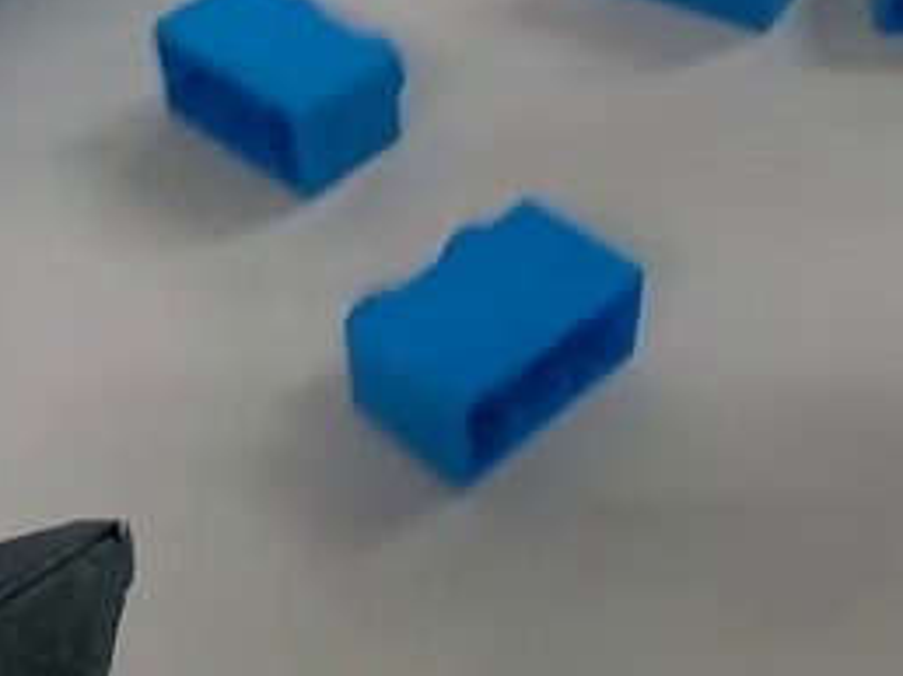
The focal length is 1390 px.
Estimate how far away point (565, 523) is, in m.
0.159
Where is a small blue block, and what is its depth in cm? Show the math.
Location: (467, 355)
Edge pixels: (380, 423), (600, 244)
Span in pixels = √((600 − 380)² + (423 − 244)²) = 284 px
Actual span ≈ 3.5 cm
Distance from the camera = focal length × actual span ÷ span in pixels = 1390 × 3.5 ÷ 284 = 17.1 cm
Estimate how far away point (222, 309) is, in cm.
18.4
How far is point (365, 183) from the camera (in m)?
0.200
